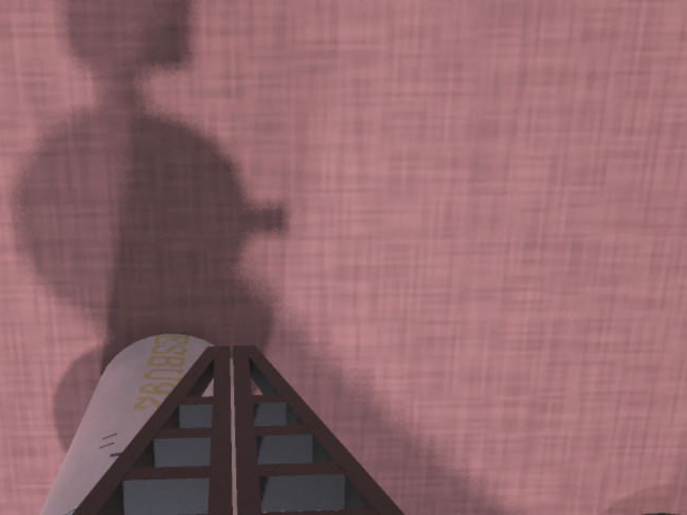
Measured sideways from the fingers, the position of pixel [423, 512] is 3.5 inches to the right.
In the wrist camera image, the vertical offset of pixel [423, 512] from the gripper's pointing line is 5.3 inches down.
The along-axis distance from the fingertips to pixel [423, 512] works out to 5.2 inches.
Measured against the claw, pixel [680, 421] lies right.
